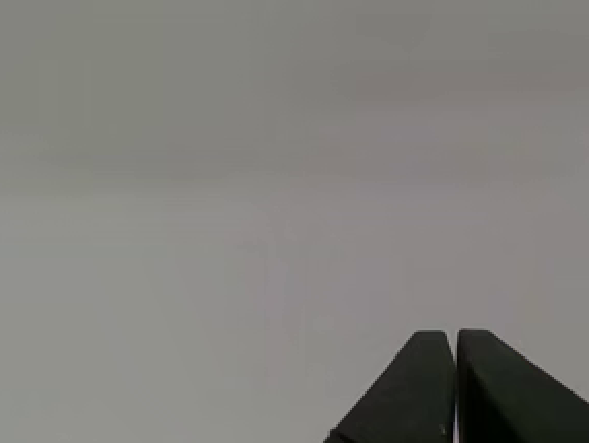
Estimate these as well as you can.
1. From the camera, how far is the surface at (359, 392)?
About 200 millimetres
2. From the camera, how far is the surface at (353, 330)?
About 200 millimetres
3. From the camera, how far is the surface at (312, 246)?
About 202 millimetres
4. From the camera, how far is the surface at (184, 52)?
About 210 millimetres
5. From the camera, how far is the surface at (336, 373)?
About 201 millimetres
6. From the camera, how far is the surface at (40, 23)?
About 216 millimetres
